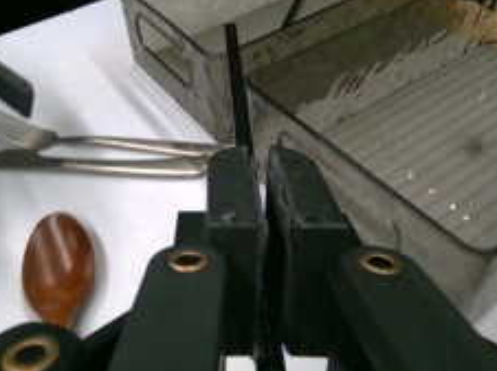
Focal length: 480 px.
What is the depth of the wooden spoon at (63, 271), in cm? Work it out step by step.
Actual span ~ 3.8 cm
Opposite edges: (23, 271), (93, 271)
Apparent span = 93 - 23 = 70 px
Distance from the camera = focal length * actual span / apparent span = 480 * 3.8 / 70 = 26.1 cm
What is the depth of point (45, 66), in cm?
44.9
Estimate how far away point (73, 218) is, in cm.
28.3
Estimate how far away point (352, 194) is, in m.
0.223
